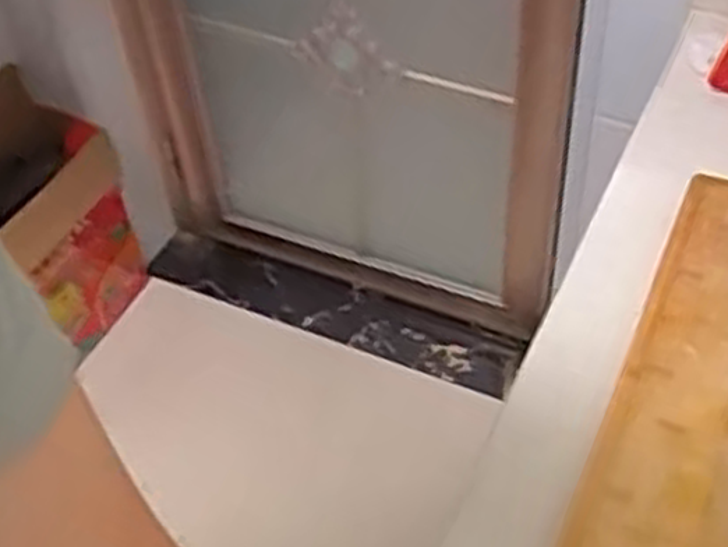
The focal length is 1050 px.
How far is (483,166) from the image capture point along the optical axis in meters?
1.505

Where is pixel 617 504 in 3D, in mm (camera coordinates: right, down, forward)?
(152, 139, 617)

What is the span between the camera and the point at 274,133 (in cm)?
163.5

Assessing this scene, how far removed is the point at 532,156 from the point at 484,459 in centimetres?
87.3

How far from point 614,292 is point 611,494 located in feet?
0.587

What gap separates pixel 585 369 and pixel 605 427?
0.199 feet

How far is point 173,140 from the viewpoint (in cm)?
171.6

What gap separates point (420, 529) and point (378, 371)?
38.1 centimetres

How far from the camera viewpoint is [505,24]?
4.214ft

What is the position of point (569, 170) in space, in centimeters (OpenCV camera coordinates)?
(28.6, -14.2, 144.8)

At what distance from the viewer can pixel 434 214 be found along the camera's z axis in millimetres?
1619

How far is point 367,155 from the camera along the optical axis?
1582 millimetres

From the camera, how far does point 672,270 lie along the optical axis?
29.17 inches

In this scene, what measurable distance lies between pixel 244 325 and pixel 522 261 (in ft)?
1.471

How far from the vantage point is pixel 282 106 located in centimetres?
158.0

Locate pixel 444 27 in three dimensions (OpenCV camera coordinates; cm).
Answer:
(10.2, -30.8, 133.1)

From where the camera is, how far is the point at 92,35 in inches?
62.54

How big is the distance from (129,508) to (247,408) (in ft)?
3.763
